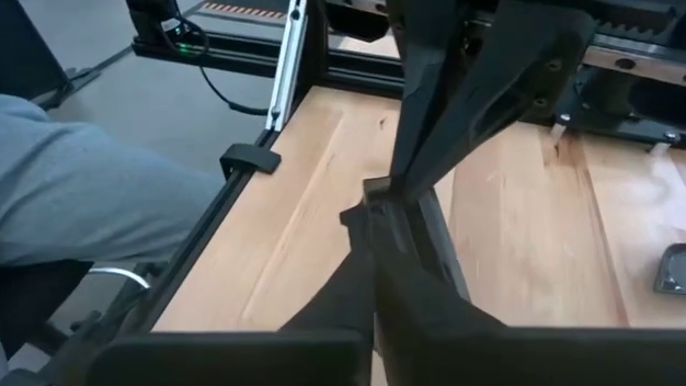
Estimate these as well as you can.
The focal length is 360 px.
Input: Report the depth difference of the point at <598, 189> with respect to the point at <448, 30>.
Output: 9.0 inches
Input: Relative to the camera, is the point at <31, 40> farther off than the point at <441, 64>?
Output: Yes
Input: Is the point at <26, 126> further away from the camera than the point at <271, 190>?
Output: Yes
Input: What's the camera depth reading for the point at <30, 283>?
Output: 17.2 inches
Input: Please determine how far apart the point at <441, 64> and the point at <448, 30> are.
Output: 0.5 inches
